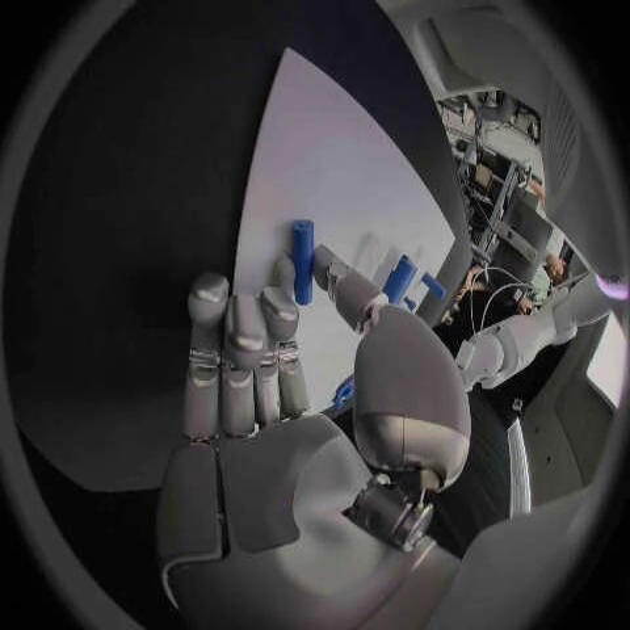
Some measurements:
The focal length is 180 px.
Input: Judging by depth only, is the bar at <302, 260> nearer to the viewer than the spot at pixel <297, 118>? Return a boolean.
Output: false
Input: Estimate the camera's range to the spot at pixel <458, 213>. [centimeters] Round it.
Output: ~23 cm
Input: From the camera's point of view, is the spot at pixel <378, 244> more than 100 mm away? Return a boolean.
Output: true
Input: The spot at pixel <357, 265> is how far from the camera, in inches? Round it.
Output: ~6 in
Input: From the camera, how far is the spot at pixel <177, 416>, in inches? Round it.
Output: ~6 in
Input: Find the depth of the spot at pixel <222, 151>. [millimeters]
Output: ~70 mm
